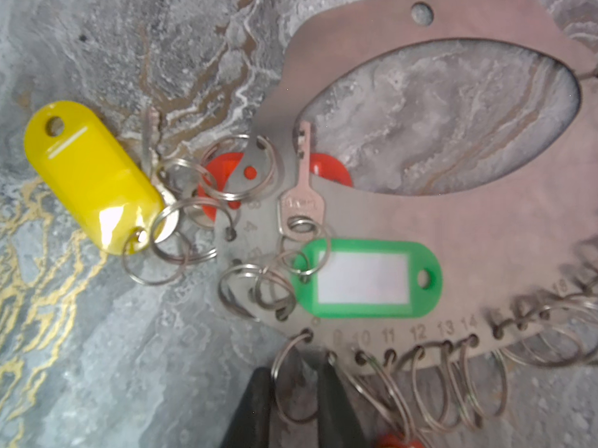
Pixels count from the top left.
(1) Picture a shutter sliding down over the image from the top. Which gets covered first: the small silver key at column 301, row 201 or the green tag at column 378, row 280?
Solution: The small silver key
(2) A bar sliding in from the right side of the image would reach which one last, the yellow tag at column 76, row 155 or the small silver key at column 301, row 201?
Solution: The yellow tag
(3) Turn the picture a full 360 degrees. Is the yellow tag at column 76, row 155 now to the left or right of the green tag at column 378, row 280?
Solution: Left
